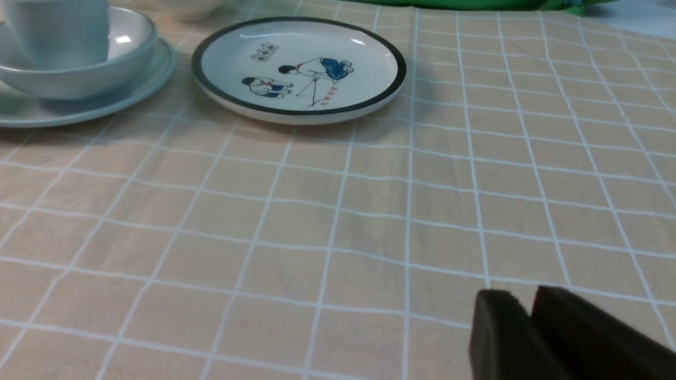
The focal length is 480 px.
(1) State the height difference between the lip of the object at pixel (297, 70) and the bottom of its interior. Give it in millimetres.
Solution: 18 millimetres.
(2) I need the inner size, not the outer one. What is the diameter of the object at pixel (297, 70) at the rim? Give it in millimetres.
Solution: 180 millimetres.
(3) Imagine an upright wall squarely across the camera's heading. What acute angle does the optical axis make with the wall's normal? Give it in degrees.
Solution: 42 degrees.
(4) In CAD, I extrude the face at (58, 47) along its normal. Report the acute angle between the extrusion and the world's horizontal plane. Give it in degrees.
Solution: 4 degrees.
